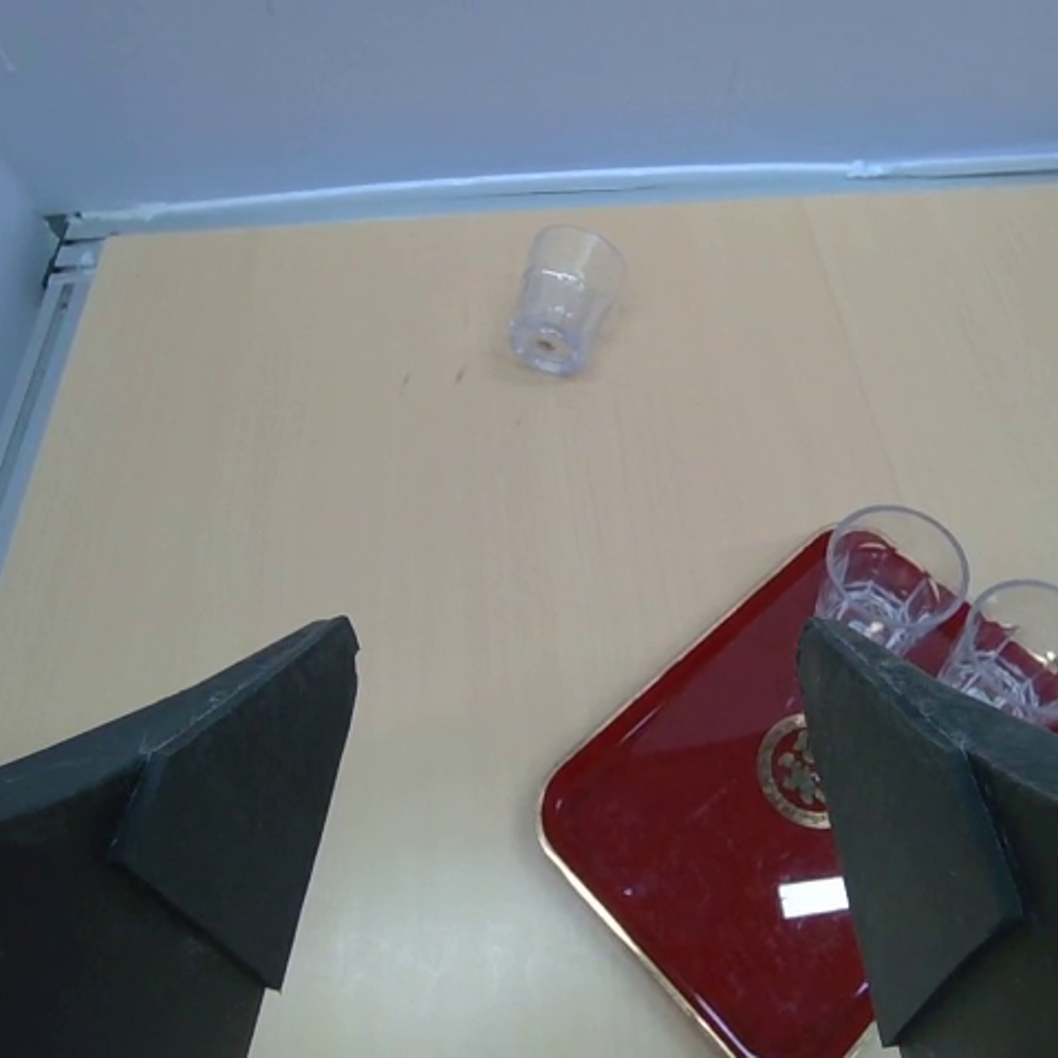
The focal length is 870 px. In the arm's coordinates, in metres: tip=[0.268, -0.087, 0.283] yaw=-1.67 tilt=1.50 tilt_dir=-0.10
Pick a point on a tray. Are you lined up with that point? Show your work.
Tray: at (684, 825)
Spot straight below the gripper: (591, 934)
Offset right in the picture: about 0.042 m
Offset up in the picture: about 0.045 m
Picture right, in the arm's axes = (cos(yaw), sin(yaw)) = (cos(-1.67), sin(-1.67)) = (-0.099, -0.995)
Picture up, in the arm's axes = (-sin(yaw), cos(yaw)) = (0.995, -0.099)
Move = offset right * picture right + offset up * picture up = 0.042 * (-0.099, -0.995) + 0.045 * (0.995, -0.099) = (0.041, -0.046) m
New position = tip + move = (0.268, -0.087) + (0.041, -0.046) = (0.309, -0.133) m
Distance to move = sqrt(0.041^2 + (-0.046)^2) = 0.062 m
Lined up (within 0.02 m)? 0.062 >= 0.02, so no
